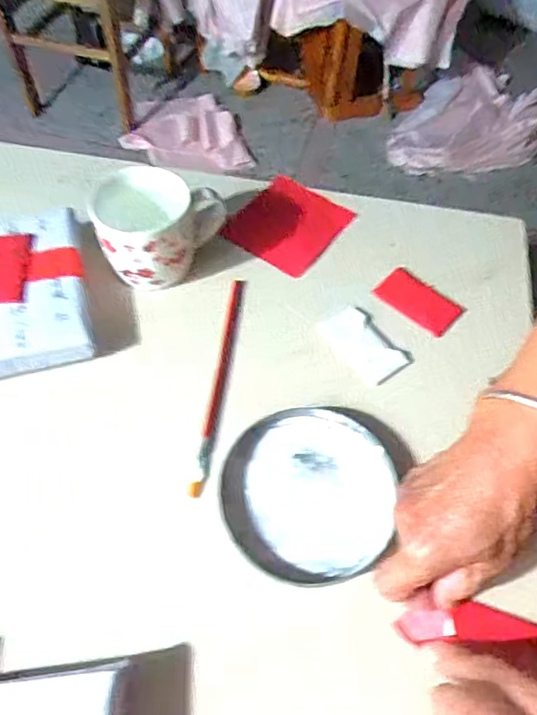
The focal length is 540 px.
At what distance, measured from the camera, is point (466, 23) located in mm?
1612

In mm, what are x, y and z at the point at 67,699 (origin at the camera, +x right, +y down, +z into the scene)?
(-114, 194, 306)

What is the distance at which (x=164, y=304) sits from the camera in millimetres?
494

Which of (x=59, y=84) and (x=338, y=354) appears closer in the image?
(x=338, y=354)

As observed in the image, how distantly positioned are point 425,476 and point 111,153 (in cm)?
151.1

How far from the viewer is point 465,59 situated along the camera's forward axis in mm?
1686

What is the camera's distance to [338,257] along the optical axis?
1.714ft

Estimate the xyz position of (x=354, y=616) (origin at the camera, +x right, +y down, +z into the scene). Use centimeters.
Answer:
(5.8, 17.4, 36.4)

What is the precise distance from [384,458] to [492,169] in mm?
1476

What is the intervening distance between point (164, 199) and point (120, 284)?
0.09 metres

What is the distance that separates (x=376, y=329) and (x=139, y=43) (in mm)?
1573

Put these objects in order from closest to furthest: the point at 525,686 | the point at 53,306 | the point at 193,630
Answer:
1. the point at 525,686
2. the point at 193,630
3. the point at 53,306

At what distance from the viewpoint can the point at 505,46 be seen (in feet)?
5.93

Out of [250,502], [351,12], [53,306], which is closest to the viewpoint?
[250,502]

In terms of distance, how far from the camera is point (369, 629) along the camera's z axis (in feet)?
1.18

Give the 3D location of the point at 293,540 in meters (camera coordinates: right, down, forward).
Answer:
(0.018, 0.131, 0.386)

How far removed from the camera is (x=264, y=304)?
49.5cm

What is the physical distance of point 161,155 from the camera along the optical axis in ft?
5.26

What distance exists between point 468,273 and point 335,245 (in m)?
0.13

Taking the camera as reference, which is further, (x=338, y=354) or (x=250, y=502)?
(x=338, y=354)

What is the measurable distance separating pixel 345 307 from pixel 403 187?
4.086 feet

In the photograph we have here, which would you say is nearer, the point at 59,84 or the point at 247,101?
the point at 59,84

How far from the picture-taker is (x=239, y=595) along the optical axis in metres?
0.37
